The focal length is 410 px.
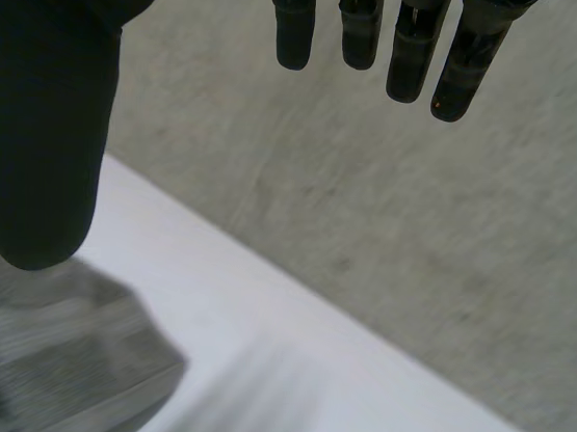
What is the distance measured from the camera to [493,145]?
587 millimetres

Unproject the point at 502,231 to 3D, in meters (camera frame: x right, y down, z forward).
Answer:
(0.311, 0.022, 0.598)

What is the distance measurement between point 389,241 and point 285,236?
0.176m

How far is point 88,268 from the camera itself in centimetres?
47.2

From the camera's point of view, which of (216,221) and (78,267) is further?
(216,221)

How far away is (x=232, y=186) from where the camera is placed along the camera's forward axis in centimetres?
73.6

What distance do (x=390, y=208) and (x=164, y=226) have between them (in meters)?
0.363

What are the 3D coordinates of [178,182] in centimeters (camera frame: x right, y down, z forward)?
(-20.9, -6.4, 77.4)

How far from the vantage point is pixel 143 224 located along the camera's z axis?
2.100ft

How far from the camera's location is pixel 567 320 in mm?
586

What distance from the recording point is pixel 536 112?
0.562 meters

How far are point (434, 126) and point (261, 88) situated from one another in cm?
28.7

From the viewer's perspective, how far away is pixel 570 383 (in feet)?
1.959

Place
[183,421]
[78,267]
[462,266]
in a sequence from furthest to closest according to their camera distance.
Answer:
[462,266] → [78,267] → [183,421]

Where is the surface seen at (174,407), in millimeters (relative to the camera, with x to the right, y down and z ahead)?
(-100, 167, 356)

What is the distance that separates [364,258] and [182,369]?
0.365 metres

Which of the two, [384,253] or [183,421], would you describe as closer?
[183,421]

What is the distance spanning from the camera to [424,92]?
60.6 cm

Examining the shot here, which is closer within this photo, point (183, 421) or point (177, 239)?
point (183, 421)

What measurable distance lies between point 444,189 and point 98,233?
0.503 metres

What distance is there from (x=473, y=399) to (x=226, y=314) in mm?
418

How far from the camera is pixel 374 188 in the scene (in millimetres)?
652

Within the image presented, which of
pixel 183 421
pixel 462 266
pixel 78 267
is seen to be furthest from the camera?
pixel 462 266
